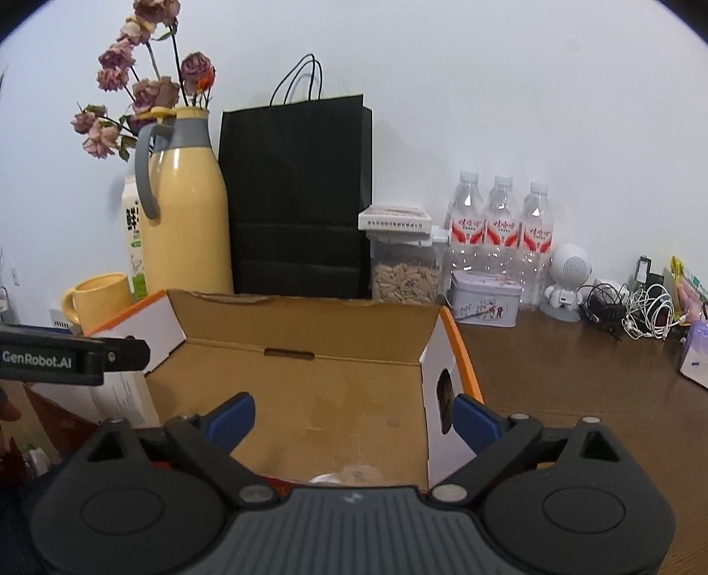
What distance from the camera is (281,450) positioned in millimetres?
234

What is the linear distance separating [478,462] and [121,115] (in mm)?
961

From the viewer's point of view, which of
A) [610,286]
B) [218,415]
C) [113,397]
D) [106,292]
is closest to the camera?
[218,415]

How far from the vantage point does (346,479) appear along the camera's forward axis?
0.692 feet

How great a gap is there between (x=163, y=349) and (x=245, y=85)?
1.720ft

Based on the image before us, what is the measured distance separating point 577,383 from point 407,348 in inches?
8.34

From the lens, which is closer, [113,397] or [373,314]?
[113,397]

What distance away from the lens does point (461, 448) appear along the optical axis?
0.164m

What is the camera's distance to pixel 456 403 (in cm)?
12.5

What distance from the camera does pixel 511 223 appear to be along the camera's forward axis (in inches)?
18.82

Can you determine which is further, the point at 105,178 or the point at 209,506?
the point at 105,178

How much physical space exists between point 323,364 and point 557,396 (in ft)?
0.841

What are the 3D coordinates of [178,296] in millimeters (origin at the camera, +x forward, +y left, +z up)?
(354, 212, 27)

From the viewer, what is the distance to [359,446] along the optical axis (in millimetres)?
241

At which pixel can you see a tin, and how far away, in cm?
(485, 303), 45.0 cm

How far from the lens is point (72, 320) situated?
383 mm

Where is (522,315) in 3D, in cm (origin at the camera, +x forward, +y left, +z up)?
(50.4, -28.1, 0.6)

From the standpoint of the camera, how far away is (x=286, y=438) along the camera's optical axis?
246 mm
